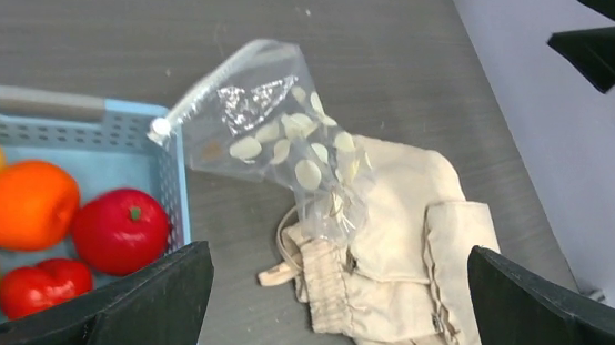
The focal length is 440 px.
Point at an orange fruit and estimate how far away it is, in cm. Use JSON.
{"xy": [36, 198], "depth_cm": 34.4}
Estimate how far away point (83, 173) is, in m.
0.430
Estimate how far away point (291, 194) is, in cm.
55.3
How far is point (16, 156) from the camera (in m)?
0.403
